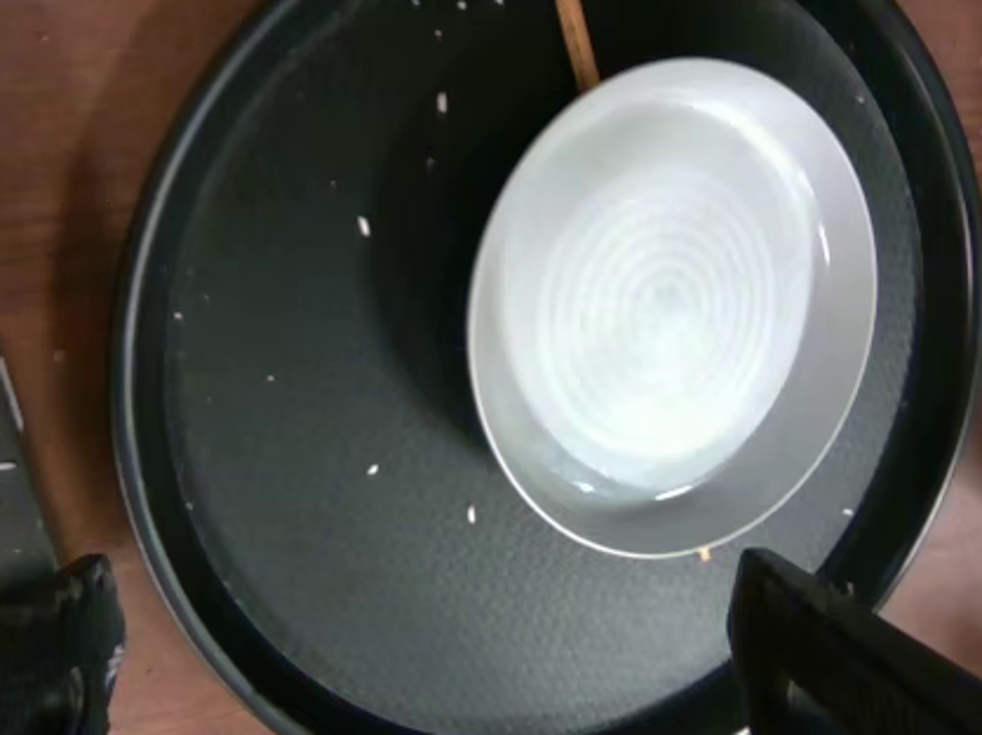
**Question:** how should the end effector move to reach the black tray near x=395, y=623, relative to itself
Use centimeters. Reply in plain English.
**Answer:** To get to the black tray near x=395, y=623: 1.4 cm left, 16.5 cm down and 14.5 cm forward.

